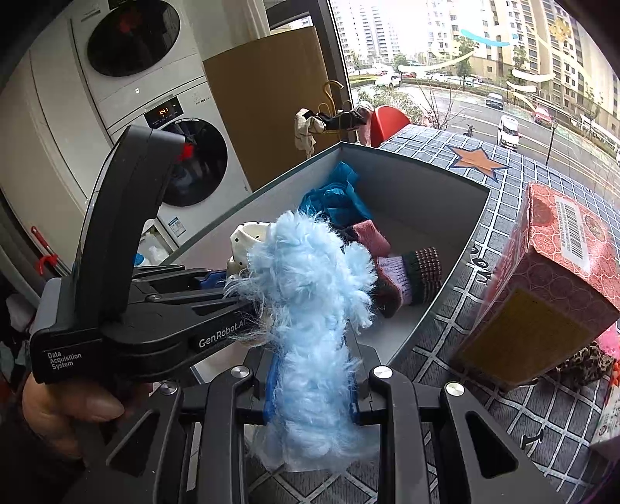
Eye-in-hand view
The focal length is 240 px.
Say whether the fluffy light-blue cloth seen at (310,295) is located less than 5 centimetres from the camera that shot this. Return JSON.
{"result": false}

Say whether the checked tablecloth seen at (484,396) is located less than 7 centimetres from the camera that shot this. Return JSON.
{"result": false}

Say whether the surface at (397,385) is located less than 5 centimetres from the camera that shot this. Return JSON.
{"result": false}

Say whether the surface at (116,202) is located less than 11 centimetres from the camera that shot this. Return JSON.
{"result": true}

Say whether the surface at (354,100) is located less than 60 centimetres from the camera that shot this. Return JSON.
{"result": false}

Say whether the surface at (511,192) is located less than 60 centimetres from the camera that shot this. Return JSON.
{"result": true}

